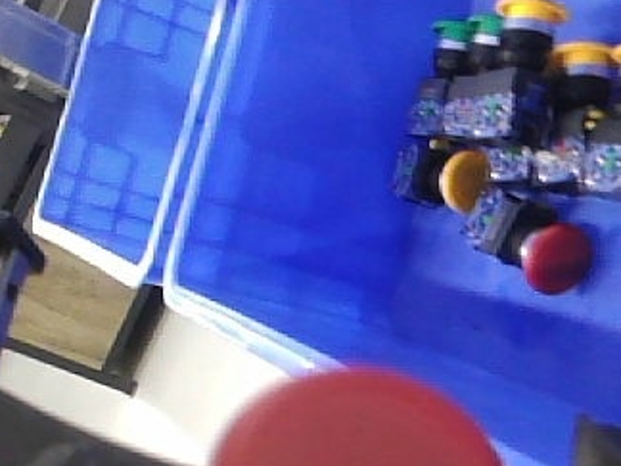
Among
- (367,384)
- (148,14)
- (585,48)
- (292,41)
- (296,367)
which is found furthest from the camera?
(148,14)

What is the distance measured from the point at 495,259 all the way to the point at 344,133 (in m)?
0.131

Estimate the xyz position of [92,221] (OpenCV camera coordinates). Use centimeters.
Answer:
(-22.4, -1.2, 97.3)

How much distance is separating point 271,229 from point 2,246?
39.5 cm

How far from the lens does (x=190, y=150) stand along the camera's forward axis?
0.622m

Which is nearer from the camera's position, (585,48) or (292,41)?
(585,48)

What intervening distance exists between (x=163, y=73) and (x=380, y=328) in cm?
46.6

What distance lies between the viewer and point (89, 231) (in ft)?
3.193

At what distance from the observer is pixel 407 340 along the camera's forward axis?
0.620 metres

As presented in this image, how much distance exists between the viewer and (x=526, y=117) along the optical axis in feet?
1.690

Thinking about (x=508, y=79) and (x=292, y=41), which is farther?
(x=292, y=41)

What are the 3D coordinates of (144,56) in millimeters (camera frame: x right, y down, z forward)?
(-171, -182, 979)

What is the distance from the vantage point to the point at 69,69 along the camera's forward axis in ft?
3.254

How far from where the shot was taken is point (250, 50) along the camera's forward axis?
585 millimetres

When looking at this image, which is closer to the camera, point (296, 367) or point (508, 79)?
point (296, 367)

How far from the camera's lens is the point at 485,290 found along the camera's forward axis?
56.6 cm

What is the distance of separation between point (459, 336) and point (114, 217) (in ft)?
1.666

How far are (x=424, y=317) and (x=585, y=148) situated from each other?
170mm

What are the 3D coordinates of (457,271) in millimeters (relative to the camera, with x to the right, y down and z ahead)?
(92, 24, 593)

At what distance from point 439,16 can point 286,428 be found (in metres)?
0.562

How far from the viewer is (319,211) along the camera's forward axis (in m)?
0.616

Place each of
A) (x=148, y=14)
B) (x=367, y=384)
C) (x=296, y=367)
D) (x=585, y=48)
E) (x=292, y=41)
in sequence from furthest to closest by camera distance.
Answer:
1. (x=148, y=14)
2. (x=292, y=41)
3. (x=585, y=48)
4. (x=296, y=367)
5. (x=367, y=384)

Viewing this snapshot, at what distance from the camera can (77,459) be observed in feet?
0.350
